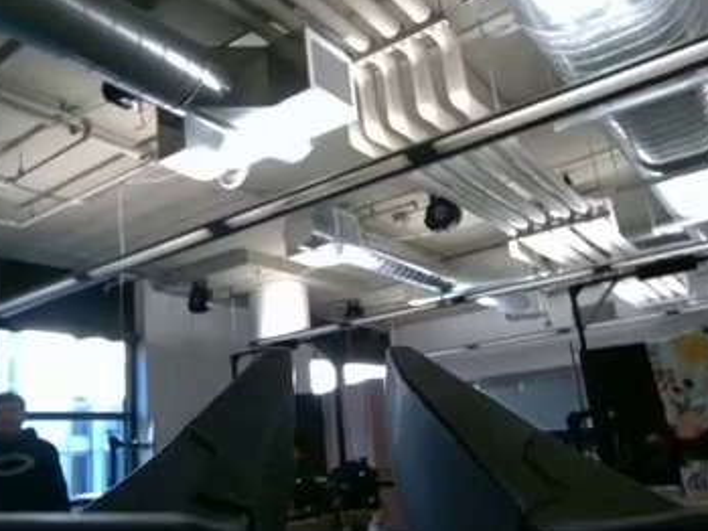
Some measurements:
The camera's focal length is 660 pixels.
Q1. Estimate the real-world distance between the point at [445, 138] and the point at [465, 471]. I need it in m.
A1. 2.6 m

Q2. Tell me: the point at [329, 250] or the point at [445, 138], which is nearer the camera?
A2. The point at [445, 138]

Q3. From the camera, how far is the point at [532, 357], in m?
A3. 4.6 m

Q4. quick q: the point at [534, 225] under 2 m from the cam? Reply YES or NO.
A4. NO

Q5. depth of the point at [603, 262]
I need it in m.
A5. 4.0 m

Q6. I need to know if the point at [520, 467] is closer than 0.03 m to the camera. Reply YES or NO.
A6. NO

